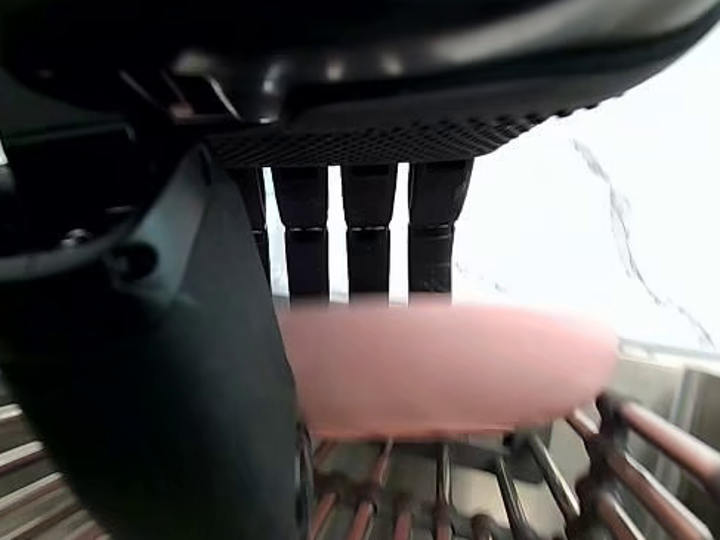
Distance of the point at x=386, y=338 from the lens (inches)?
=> 4 in.
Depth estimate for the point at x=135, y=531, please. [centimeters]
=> 6 cm.
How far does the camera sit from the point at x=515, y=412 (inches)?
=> 5 in.
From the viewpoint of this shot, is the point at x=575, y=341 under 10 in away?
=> Yep.
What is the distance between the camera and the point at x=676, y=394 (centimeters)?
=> 26 cm.
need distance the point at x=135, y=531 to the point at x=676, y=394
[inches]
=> 11 in.
